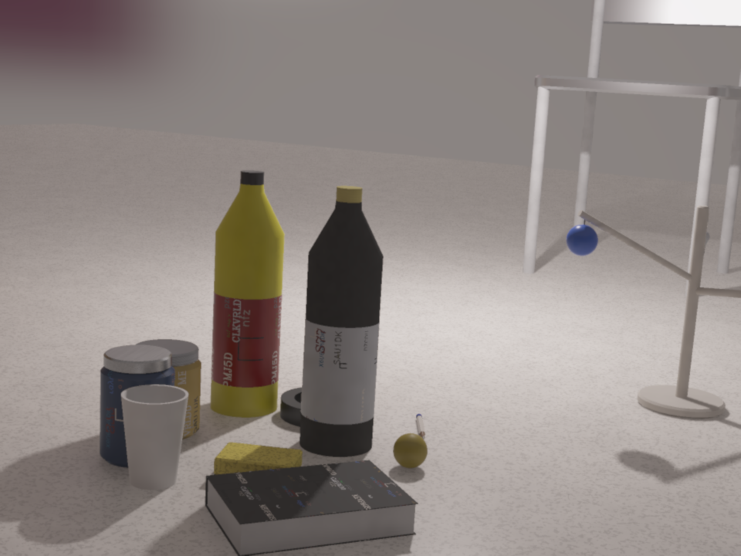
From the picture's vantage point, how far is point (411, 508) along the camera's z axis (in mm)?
1051

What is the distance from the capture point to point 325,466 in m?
1.133

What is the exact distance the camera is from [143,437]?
111.2 cm

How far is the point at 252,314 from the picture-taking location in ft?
4.444

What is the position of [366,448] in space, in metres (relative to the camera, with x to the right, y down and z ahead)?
(-0.005, 0.201, 1.275)

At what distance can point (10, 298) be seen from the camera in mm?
1972

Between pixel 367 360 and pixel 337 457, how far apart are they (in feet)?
0.392

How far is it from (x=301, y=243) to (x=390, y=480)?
1.717 metres

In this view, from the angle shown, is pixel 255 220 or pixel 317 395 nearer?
pixel 317 395

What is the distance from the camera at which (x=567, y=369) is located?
1.703 m

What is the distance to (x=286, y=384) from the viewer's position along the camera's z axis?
153.6 centimetres

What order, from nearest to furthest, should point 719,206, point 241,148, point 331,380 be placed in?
point 331,380
point 719,206
point 241,148

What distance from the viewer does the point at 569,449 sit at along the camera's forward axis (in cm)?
132.9

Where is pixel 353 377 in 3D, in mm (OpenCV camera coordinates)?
(-20, 114, 1242)

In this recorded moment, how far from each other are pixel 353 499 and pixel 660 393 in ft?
2.169

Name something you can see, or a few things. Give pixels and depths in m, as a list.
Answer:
- ball [582, 240]: 1.443 m

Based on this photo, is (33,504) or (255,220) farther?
(255,220)

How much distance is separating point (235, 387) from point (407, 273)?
111.5cm
